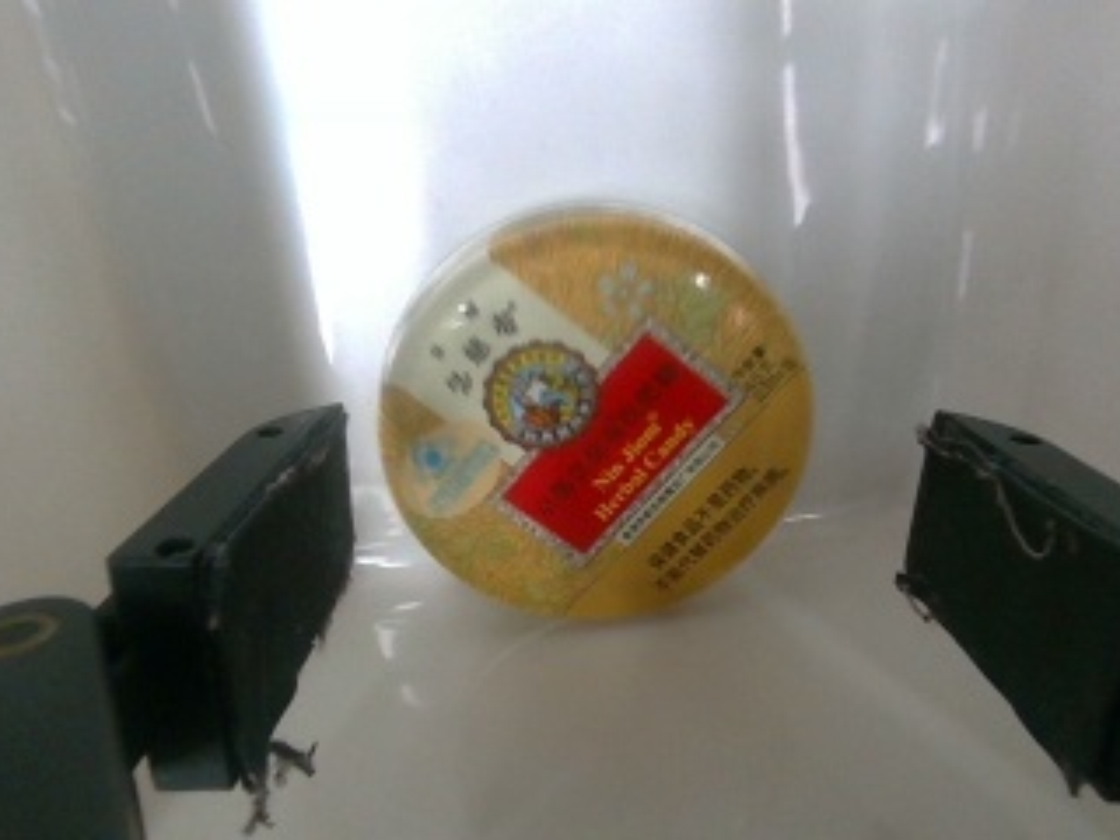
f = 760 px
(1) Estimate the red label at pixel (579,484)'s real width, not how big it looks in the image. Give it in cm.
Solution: 1.4 cm
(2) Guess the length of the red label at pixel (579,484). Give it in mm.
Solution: 36 mm
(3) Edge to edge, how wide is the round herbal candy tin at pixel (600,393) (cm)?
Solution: 6.7 cm
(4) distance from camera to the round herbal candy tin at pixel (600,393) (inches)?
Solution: 4.7 in
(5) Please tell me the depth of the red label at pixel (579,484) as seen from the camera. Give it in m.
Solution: 0.124 m
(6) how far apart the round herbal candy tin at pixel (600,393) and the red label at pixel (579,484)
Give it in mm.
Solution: 16 mm
